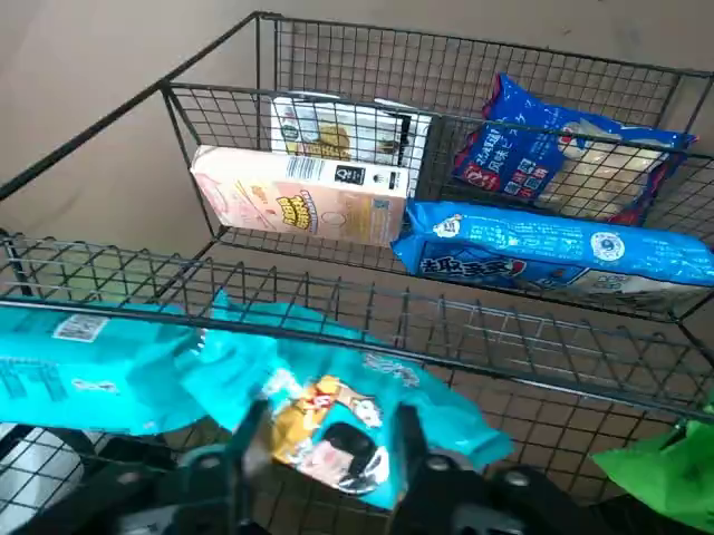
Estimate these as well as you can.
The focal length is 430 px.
> Tell me the distance from the viewpoint to the white packet. Reply in plain English.
Looks like 422 mm.
> does the camera sit more than 600 mm from the pink box
no
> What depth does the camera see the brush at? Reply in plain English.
This photo doesn't show any brush.
